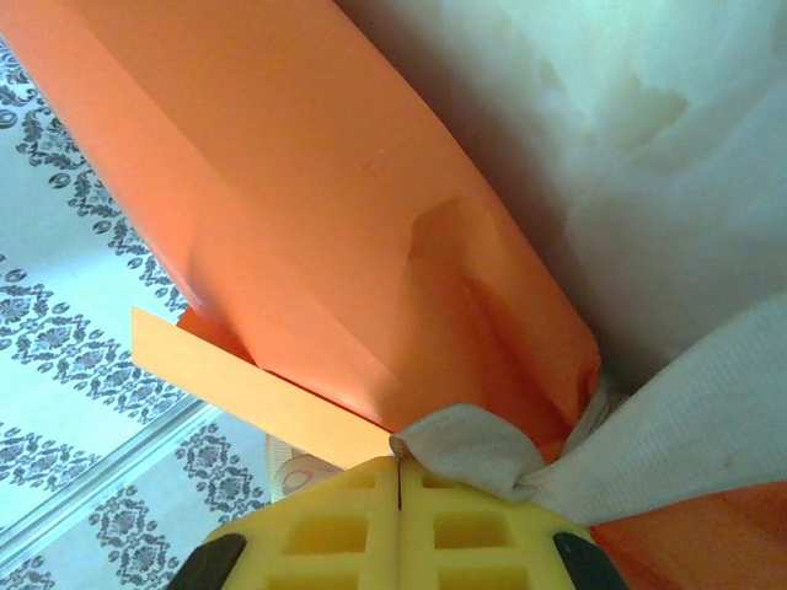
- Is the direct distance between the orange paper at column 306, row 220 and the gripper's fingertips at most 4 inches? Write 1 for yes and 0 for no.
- 1
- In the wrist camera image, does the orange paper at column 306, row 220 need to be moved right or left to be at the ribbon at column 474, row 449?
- Right.
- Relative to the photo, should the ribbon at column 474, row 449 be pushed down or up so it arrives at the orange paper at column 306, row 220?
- Up.
